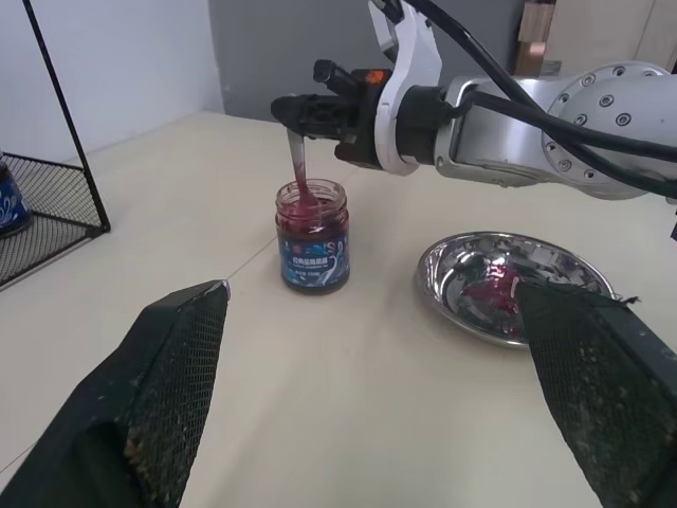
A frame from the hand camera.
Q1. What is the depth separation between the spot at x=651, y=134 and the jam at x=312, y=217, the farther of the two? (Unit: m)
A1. The jam at x=312, y=217 sits 0.130 metres further back.

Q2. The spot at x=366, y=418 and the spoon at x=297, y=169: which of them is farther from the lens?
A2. The spoon at x=297, y=169 sits farther back.

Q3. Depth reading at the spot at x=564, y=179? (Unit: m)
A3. Close to 0.204 metres.

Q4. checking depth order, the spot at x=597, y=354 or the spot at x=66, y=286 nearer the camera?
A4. The spot at x=597, y=354, by the look of it.

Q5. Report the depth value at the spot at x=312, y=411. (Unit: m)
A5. I'd say 0.247 metres.

